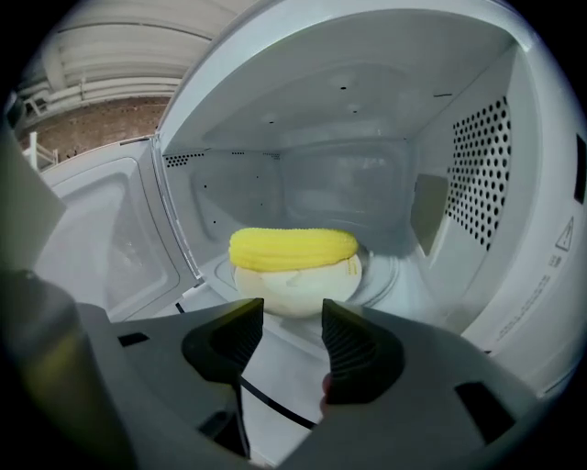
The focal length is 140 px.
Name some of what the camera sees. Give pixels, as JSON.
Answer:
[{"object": "corn", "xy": [294, 250]}, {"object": "perforated side wall", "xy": [476, 174]}]

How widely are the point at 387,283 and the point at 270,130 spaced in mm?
276

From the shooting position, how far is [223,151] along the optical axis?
0.201 meters

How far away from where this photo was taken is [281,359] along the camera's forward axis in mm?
109

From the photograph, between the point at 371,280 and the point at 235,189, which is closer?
the point at 371,280

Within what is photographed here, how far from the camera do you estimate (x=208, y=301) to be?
17.7 centimetres

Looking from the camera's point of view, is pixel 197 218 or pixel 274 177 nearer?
pixel 197 218

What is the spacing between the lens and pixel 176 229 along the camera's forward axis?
16.0 cm

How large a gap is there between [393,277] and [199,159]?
1.023 feet

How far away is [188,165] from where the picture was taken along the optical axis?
6.06 inches

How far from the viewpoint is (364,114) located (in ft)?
0.505

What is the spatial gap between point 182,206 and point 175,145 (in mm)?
81

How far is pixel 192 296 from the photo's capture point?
184mm

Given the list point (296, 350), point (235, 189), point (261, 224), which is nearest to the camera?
point (296, 350)

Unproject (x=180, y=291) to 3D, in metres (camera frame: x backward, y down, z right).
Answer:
(-0.167, 0.088, -0.172)

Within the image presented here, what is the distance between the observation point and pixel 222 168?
20.6 cm

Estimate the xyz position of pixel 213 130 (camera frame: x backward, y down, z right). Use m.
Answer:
(-0.135, -0.129, -0.100)

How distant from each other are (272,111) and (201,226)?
0.189 meters
